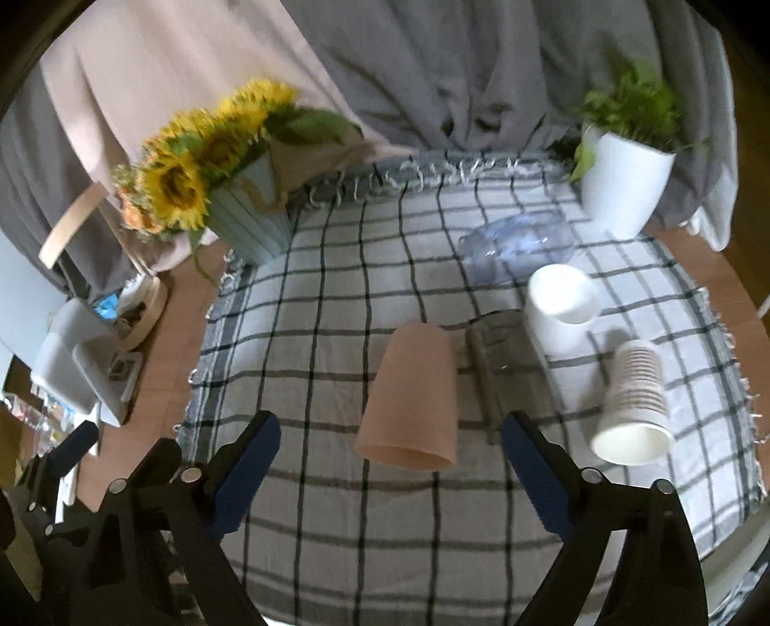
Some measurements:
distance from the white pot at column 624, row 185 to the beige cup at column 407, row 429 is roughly 38.0 cm
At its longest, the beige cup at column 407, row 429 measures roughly 11.8 cm.
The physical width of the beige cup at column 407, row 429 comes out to 6.4 cm.
